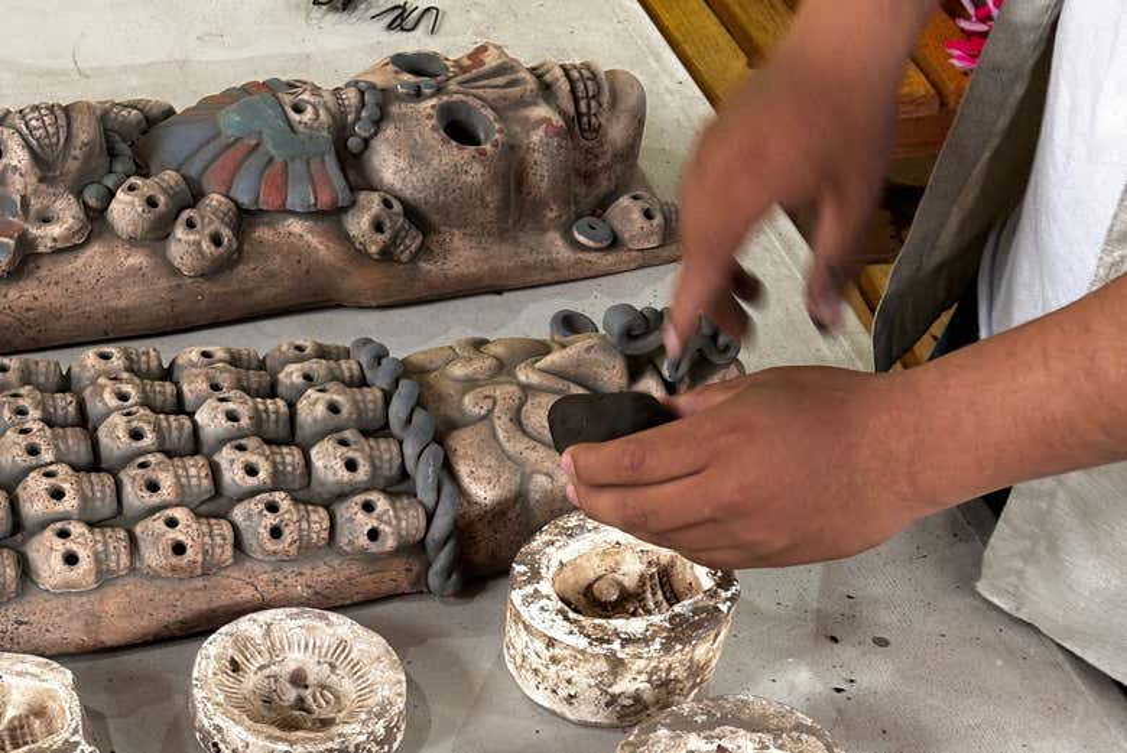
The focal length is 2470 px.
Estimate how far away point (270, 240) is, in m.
1.149
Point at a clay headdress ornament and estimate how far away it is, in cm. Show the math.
Pixel: (255, 148)
Endpoints: (145, 136), (338, 162)
Size in pixels = sqrt((338 - 145)^2 + (162 - 136)^2) = 195 px
Actual size: about 9.1 cm
Depth = focal length * actual size / size in pixels = 2470 * 9.1 / 195 = 115.3 cm
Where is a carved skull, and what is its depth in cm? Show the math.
Pixel: (77, 555)
Endpoints: (28, 561), (130, 551)
Size in pixels = sqrt((130 - 28)^2 + (561 - 551)^2) = 102 px
Actual size: about 4.1 cm
Depth = focal length * actual size / size in pixels = 2470 * 4.1 / 102 = 99.3 cm
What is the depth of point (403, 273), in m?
1.184
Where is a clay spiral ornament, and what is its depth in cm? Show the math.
Pixel: (418, 463)
Endpoints: (380, 344), (458, 590)
Size in pixels = sqrt((458 - 380)^2 + (590 - 344)^2) = 258 px
Actual size: about 10.7 cm
Depth = focal length * actual size / size in pixels = 2470 * 10.7 / 258 = 102.4 cm
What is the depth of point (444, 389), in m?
1.059
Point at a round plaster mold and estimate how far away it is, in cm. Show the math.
Pixel: (611, 623)
Endpoints: (507, 609), (724, 638)
Size in pixels = sqrt((724 - 507)^2 + (638 - 609)^2) = 219 px
Actual size: about 8.7 cm
Depth = focal length * actual size / size in pixels = 2470 * 8.7 / 219 = 98.1 cm
